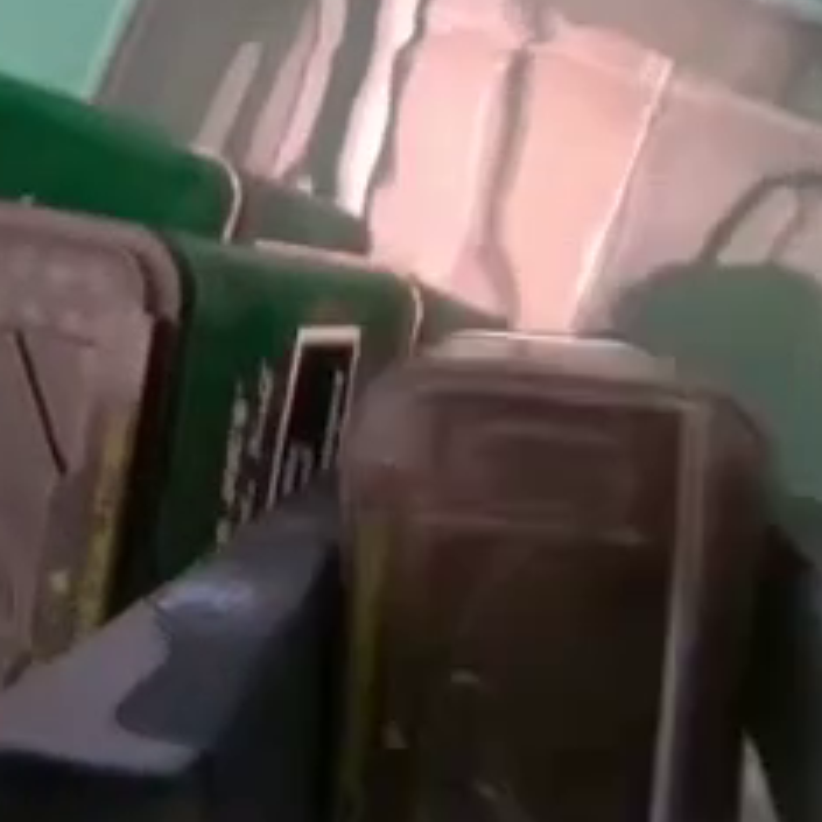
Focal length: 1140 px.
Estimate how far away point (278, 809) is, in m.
0.078
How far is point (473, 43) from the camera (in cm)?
17.6
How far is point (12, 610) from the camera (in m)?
0.093
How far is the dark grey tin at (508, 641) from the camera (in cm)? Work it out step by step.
Real size ≈ 3.0 cm
Opposite edges: (346, 634), (745, 652)
Size in the image = √((745 - 346)² + (652 - 634)²) = 399 px
Distance from the camera = focal length · real size / size in the image = 1140 · 3.0 / 399 = 8.6 cm
